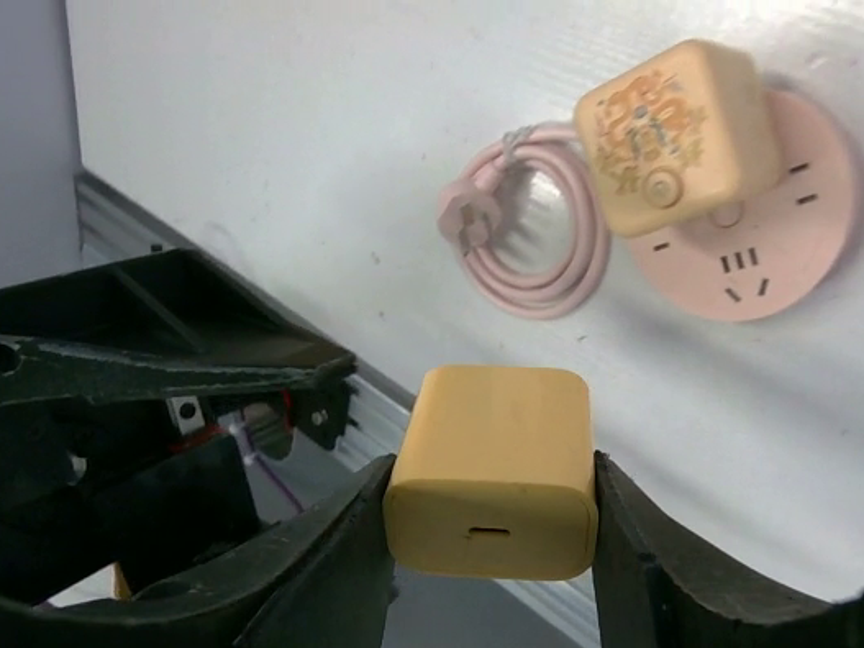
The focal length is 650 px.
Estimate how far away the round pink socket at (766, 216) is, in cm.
26.3
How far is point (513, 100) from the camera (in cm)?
35.0
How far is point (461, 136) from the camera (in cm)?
37.7
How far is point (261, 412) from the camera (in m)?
0.58
